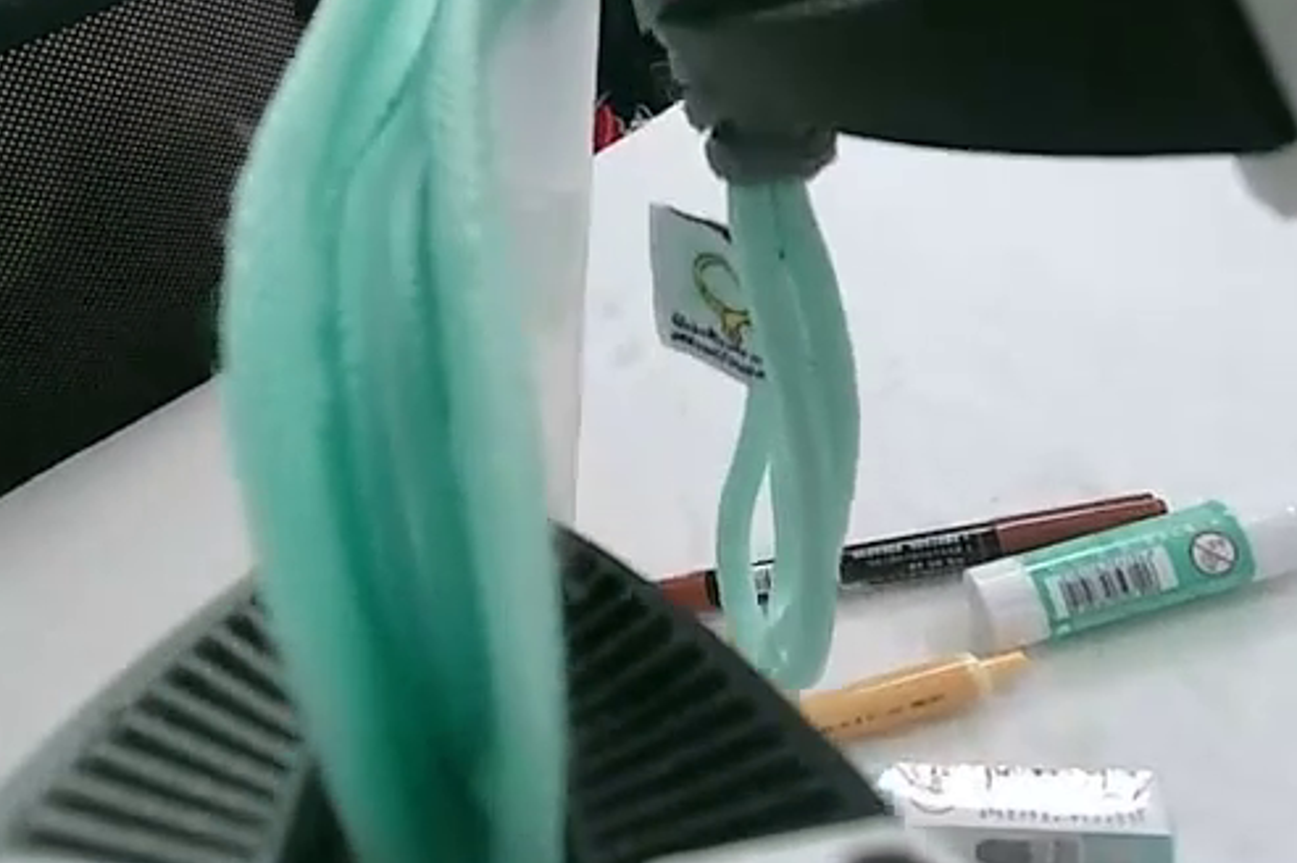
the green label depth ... 26.9 centimeters.
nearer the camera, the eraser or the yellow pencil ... The eraser.
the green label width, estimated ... 1.9 centimeters.
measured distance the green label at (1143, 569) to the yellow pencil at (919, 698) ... 5.8 centimeters.
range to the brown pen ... 30.2 centimeters.
